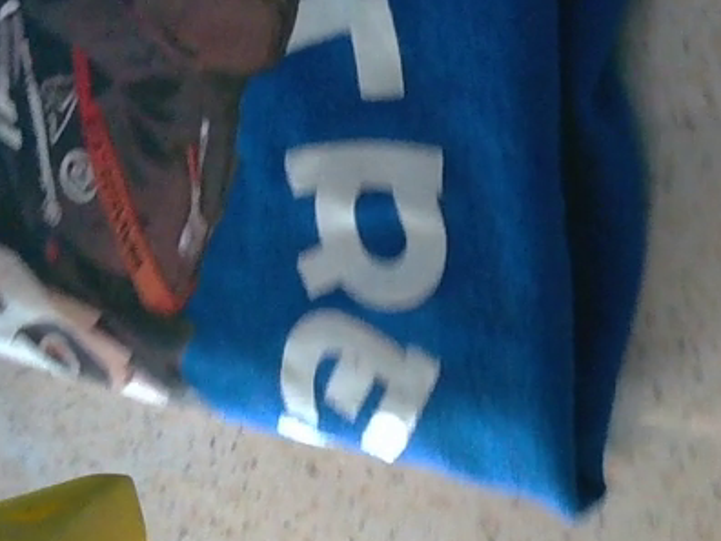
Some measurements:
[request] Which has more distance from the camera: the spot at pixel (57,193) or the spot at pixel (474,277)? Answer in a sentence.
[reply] Of the spot at pixel (474,277) and the spot at pixel (57,193), the one farther from the camera is the spot at pixel (57,193).
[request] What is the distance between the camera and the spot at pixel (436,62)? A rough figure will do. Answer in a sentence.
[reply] By my estimate, the spot at pixel (436,62) is 101 mm from the camera.
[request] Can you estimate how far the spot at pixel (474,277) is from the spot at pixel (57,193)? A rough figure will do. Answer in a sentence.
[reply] The Euclidean distance from the spot at pixel (57,193) to the spot at pixel (474,277) measures 94 mm.
